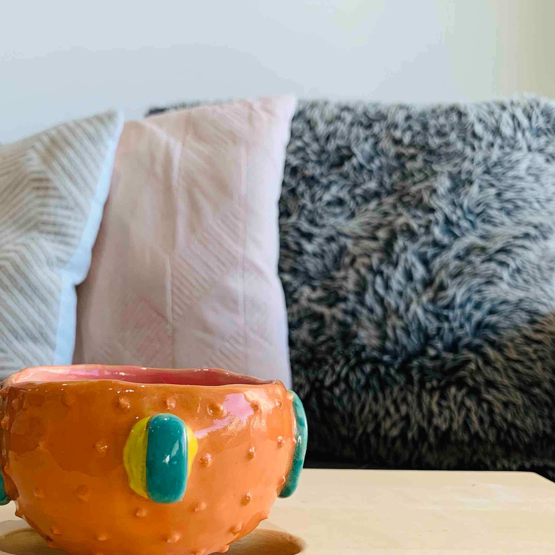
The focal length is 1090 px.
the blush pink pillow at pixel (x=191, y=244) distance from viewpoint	4.0 ft.
